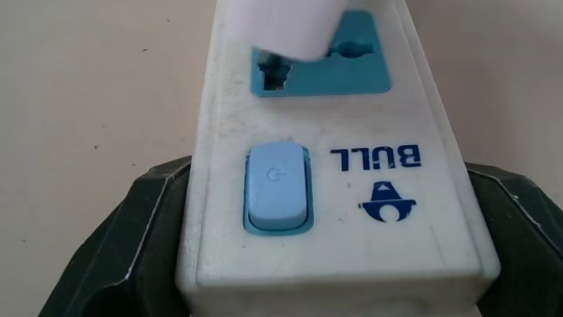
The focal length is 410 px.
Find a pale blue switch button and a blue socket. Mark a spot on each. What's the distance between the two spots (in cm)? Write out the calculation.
Pale blue switch button: pixel (275, 187), depth ~ 7.5 cm
Blue socket: pixel (322, 67), depth ~ 9.7 cm
Difference across the image ~ 2.7 cm
Depth difference = 9.7 - 7.5 = 2.2 cm
Straight-line distance = sqrt(difference across the image**2 + depth difference**2) = sqrt(2.7**2 + 2.2**2) = 3.5 cm
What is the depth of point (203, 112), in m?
0.093
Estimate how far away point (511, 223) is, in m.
0.069
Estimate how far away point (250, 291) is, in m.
0.068
